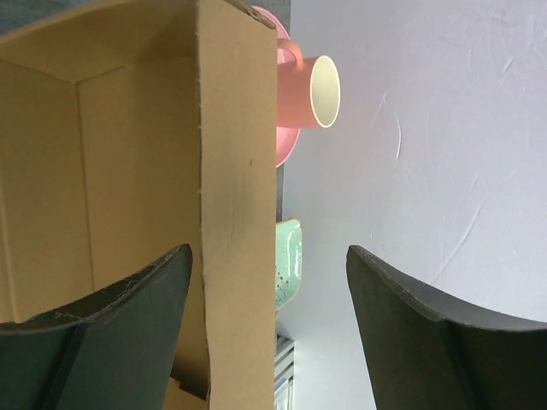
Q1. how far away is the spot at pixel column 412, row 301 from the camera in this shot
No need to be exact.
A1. 3 inches

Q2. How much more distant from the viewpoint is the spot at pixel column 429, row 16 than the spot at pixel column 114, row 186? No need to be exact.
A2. 8 inches

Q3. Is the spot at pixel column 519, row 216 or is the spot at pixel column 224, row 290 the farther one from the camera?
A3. the spot at pixel column 519, row 216

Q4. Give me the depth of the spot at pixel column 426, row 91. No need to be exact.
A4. 18 inches

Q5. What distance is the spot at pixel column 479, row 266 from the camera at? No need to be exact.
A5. 17 inches

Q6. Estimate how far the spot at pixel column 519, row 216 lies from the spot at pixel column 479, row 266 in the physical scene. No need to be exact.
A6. 3 inches

